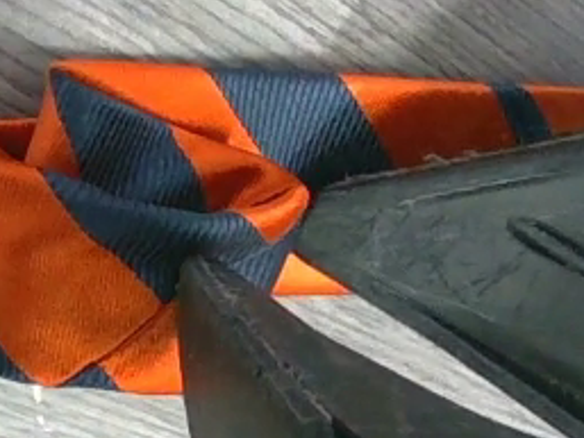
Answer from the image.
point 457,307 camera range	18 centimetres
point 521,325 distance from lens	18 centimetres
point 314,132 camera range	18 centimetres
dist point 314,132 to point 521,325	5 centimetres
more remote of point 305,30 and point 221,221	Point 305,30
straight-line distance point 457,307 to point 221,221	5 centimetres
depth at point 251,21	17 centimetres
